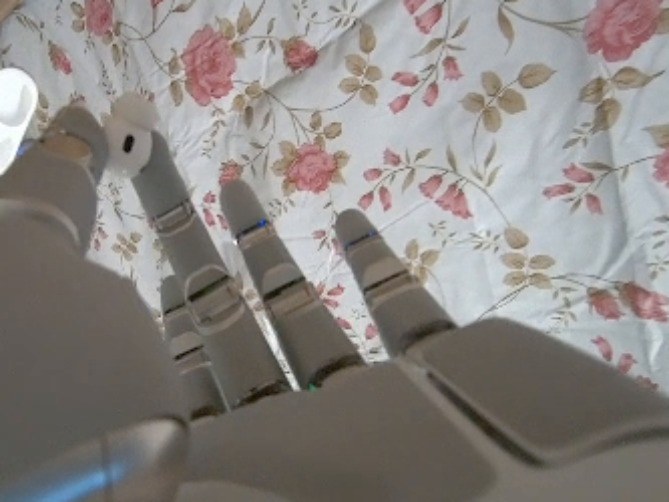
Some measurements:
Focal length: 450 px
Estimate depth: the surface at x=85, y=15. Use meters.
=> ~0.590 meters
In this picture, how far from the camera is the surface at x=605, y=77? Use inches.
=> ~17.3 inches
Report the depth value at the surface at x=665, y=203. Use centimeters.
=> ~46.0 centimeters
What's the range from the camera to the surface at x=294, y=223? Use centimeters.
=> ~58.6 centimeters
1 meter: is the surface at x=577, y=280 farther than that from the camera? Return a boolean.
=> false
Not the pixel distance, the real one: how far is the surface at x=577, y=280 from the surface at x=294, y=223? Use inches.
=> ~11.5 inches
